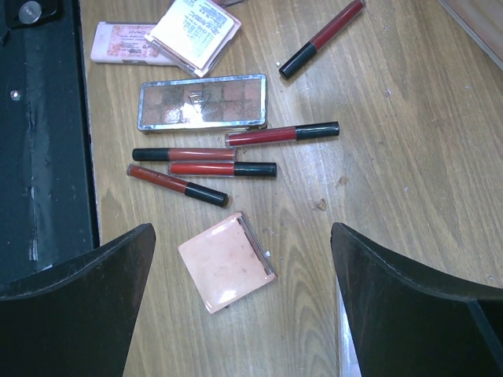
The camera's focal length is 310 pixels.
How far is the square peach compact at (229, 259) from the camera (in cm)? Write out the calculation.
Physical size ≈ 6.6 cm
Edges: (193, 280), (260, 243)
Size in the image = √((260 − 193)² + (280 − 243)²) = 77 px
Depth = focal length × physical size ÷ size in the image = 310 × 6.6 ÷ 77 = 26.6 cm
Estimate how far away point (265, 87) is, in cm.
28.9
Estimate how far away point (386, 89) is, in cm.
28.2
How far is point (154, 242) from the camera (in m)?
0.153
